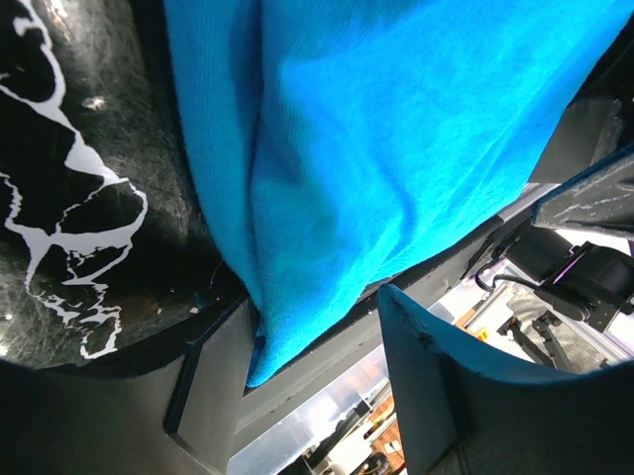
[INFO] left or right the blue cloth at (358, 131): right
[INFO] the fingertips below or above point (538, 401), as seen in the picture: above
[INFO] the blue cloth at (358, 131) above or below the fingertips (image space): above
